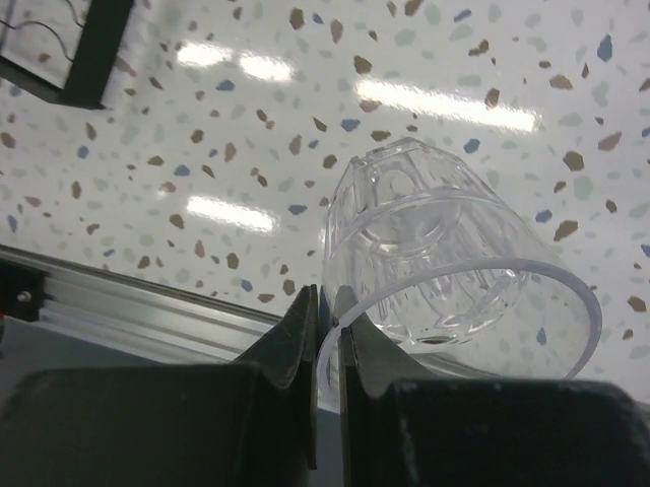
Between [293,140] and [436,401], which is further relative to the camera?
[293,140]

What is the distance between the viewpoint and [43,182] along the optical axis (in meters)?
0.465

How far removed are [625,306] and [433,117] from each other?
0.274m

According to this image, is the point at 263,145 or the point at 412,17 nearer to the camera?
the point at 412,17

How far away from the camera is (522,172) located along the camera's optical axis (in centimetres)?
38.7

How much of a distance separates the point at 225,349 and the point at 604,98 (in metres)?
0.471

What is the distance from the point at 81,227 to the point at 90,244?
0.071ft

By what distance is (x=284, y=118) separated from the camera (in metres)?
0.408

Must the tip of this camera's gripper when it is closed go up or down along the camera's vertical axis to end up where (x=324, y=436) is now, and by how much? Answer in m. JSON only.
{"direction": "down", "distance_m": 0.209}

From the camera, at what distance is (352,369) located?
7.6 cm

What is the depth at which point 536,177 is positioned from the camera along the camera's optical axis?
0.386 meters

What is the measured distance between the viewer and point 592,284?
401 mm

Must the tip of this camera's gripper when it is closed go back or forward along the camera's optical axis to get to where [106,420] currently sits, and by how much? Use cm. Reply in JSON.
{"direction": "back", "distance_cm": 11.8}

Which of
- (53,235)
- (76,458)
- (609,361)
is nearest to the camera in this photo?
(76,458)

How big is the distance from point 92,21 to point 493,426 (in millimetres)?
445

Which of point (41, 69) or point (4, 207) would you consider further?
point (4, 207)

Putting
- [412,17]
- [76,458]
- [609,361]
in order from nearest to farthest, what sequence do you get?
1. [76,458]
2. [412,17]
3. [609,361]

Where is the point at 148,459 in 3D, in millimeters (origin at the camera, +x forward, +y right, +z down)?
(30, -14, 16)

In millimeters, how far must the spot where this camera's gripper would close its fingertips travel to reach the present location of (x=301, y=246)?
290

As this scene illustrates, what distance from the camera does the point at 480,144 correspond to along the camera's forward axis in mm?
387

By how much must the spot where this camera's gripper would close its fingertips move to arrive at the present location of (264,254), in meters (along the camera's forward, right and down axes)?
(0.295, -0.075, -0.013)

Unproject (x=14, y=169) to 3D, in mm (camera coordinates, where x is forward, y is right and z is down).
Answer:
(467, -376, -94)

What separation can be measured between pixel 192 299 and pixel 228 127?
0.202m

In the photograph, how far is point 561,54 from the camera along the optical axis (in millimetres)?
359

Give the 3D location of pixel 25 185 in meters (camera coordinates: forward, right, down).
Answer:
(0.469, -0.365, -0.077)

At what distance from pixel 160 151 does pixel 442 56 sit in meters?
0.307

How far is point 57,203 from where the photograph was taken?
0.469m
